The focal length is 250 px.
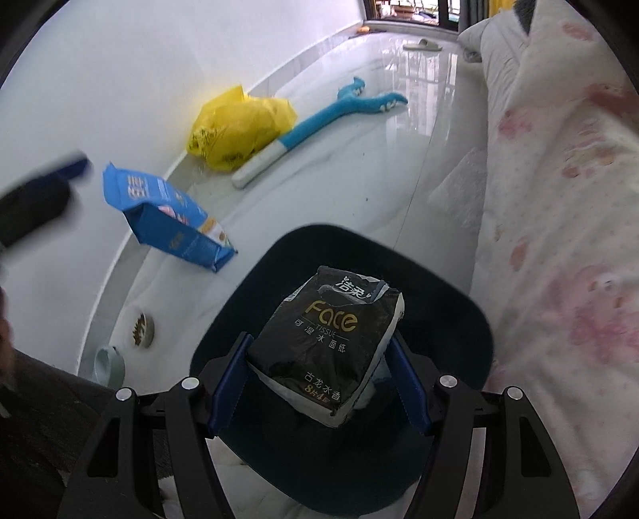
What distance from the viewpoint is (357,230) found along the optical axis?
528mm

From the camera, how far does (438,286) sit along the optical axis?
18.2 centimetres

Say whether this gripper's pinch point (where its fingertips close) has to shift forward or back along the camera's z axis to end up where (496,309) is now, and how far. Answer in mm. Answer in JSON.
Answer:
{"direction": "forward", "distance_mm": 26}

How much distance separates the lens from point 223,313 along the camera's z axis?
0.210 metres

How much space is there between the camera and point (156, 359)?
52.6 cm

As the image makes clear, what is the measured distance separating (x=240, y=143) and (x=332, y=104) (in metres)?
0.331

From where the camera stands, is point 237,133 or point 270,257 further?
point 237,133

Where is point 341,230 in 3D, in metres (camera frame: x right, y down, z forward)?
(0.020, -0.034, 0.213)

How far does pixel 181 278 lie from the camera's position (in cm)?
59.7

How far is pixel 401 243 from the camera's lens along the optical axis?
494mm

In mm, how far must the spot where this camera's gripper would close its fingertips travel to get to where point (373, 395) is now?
320

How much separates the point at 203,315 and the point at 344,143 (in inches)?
23.50

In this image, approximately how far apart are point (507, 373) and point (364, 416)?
32.6 cm

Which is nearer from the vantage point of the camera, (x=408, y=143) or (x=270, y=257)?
(x=270, y=257)

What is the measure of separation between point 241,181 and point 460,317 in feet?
2.100

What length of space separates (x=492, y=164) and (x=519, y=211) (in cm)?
18.8

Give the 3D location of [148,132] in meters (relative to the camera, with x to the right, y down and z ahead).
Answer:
(-0.510, -0.409, 0.518)

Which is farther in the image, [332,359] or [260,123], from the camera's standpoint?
[260,123]

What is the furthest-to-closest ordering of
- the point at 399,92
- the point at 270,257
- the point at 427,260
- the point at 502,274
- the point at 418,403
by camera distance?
the point at 399,92 > the point at 427,260 > the point at 270,257 > the point at 502,274 > the point at 418,403

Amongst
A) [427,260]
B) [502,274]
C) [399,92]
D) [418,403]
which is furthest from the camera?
[399,92]

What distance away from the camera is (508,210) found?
0.525 feet

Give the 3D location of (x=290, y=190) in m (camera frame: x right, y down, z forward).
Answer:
(-0.073, -0.206, 0.616)

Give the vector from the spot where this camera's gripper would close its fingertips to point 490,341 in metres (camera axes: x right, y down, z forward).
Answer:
(0.130, 0.018, 0.019)

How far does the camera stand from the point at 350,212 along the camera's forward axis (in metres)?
0.550

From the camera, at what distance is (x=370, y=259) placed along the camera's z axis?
0.211 metres

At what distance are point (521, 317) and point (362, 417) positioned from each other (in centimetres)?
34.6

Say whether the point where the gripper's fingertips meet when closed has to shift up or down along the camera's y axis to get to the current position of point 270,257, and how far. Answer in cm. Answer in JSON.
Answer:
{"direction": "up", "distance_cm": 4.8}
